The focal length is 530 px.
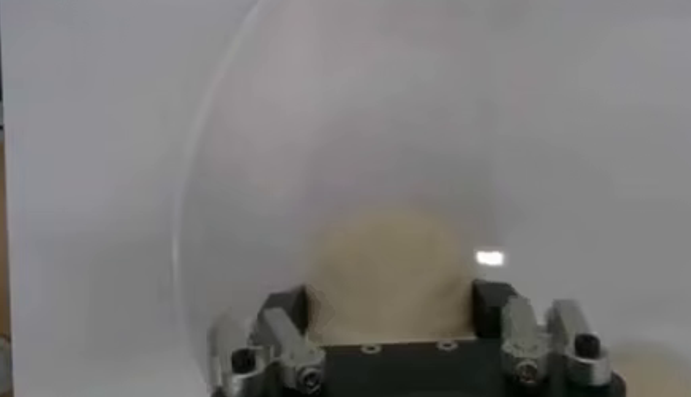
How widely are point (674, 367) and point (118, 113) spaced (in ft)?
0.881

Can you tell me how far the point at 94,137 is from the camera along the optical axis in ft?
0.737

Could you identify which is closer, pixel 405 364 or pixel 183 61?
pixel 405 364

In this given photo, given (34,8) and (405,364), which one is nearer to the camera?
(405,364)

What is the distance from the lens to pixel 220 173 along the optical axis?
0.215 m

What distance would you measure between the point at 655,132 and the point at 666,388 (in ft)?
0.374

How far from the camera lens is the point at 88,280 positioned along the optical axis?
0.228 meters

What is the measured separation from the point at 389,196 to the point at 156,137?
0.337 feet

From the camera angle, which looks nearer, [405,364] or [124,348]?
[405,364]

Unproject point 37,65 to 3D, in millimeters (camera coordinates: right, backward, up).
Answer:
(-131, -223, 56)

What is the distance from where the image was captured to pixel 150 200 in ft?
0.743

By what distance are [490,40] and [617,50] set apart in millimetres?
56

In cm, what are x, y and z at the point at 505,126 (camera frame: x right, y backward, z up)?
(6.9, -22.2, 3.1)

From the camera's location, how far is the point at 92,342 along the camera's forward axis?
0.230 metres

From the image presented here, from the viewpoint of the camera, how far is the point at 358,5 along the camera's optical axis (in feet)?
0.695

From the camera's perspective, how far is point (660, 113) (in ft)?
0.727

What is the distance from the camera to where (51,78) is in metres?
0.223

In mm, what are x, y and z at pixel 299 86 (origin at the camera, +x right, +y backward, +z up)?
(-19, -215, 46)

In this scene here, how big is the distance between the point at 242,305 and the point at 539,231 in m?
0.132

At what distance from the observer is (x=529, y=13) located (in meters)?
0.216

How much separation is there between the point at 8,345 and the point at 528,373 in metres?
0.997
